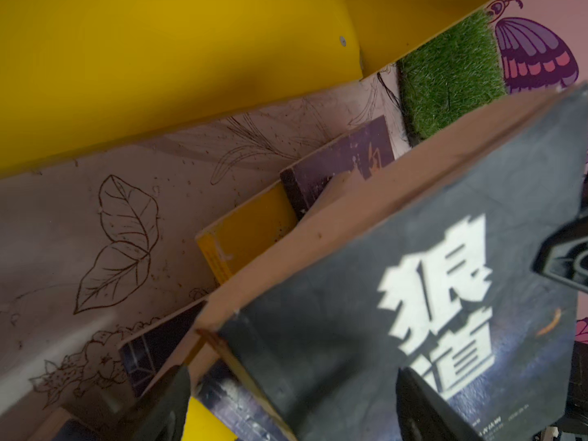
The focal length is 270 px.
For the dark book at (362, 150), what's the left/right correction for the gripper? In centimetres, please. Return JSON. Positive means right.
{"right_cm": 6.1}
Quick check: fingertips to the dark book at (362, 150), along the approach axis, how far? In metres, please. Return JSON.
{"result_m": 0.167}
